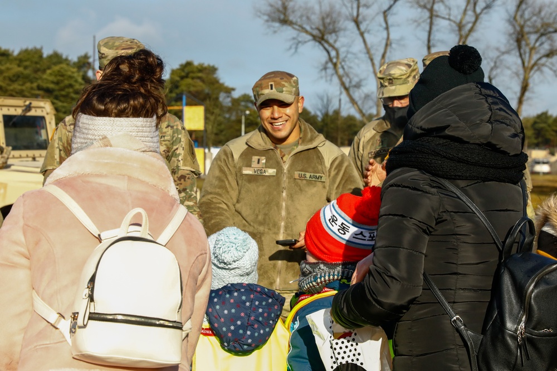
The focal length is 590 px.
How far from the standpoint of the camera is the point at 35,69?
5525cm

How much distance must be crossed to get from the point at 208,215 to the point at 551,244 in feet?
6.68

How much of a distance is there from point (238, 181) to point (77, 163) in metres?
2.21

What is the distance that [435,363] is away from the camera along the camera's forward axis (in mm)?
2092

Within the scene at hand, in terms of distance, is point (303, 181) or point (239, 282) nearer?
point (239, 282)

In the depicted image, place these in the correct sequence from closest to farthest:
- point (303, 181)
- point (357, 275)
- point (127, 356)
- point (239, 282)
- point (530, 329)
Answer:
1. point (127, 356)
2. point (530, 329)
3. point (357, 275)
4. point (239, 282)
5. point (303, 181)

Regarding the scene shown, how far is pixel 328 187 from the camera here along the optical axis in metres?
4.02

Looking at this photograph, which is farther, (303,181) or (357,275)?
(303,181)

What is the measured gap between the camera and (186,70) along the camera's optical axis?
53.0 meters

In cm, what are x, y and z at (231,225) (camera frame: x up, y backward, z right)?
(-26, -382, -31)

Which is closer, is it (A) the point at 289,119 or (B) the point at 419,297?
(B) the point at 419,297

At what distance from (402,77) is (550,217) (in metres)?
1.97

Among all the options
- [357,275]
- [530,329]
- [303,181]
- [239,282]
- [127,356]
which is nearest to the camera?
[127,356]

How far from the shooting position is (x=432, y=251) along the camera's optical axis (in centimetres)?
207

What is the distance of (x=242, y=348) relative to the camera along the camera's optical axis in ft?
9.42

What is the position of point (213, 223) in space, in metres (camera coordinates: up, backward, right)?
(-0.25, -3.75, -0.41)

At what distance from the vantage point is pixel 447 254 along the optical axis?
6.77ft

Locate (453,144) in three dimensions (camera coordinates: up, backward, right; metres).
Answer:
(0.15, -2.10, 0.63)

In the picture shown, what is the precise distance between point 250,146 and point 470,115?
6.96ft

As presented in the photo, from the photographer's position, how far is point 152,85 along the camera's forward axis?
6.95ft

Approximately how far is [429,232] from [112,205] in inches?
41.6

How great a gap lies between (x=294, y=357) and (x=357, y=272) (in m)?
0.73

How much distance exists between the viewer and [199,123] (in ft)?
68.7
